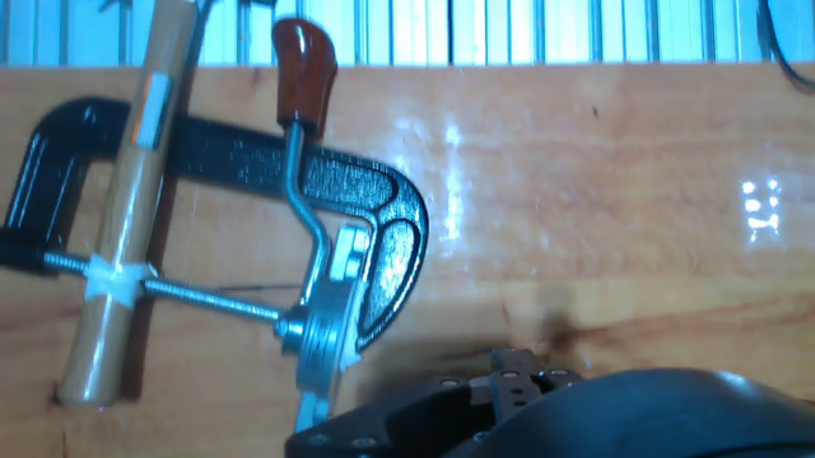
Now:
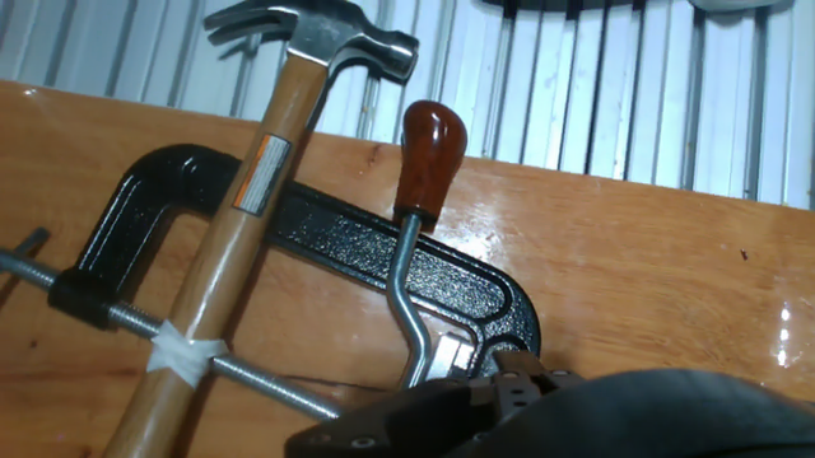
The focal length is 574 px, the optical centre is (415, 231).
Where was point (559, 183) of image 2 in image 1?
[427, 77]
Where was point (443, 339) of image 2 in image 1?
[341, 231]
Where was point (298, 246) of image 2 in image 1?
[201, 172]
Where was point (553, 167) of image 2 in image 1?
[421, 62]
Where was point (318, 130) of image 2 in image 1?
[202, 64]
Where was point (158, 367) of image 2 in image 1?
[93, 296]
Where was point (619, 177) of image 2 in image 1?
[480, 61]
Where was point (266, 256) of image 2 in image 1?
[176, 186]
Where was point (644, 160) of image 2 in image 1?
[500, 41]
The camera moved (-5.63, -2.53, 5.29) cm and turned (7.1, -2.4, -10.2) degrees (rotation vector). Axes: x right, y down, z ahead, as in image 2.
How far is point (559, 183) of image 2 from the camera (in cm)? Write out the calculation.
Match in image 1: (427, 77)
Lens distortion: small
Corrected for the turn = (427, 77) rotated by (-7.1, 2.4, 10.2) degrees = (471, 157)
Disparity in x = 471 − 559 = -88 px
Pixels from centre = 471 − 415 = 56 px
Depth = (focal length × move right − pixels from centre × move ahead) / disparity = (574 × (-5.63) − 56 × 5.29) / (-88) = (-3231.62 − 296.24) / (-88) = -3527.86 / (-88) = 40.1 cm
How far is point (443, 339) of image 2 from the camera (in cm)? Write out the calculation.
Match in image 1: (341, 231)
Lens distortion: small
Corrected for the turn = (341, 231) rotated by (-7.1, 2.4, 10.2) degrees = (360, 291)
Disparity in x = 360 − 443 = -83 px
Pixels from centre = 360 − 415 = -55 px
Depth = (focal length × move right − pixels from centre × move ahead) / disparity = (574 × (-5.63) − (-55) × 5.29) / (-83) = (-3231.62 − (-290.95)) / (-83) = -2940.67 / (-83) = 35.4 cm
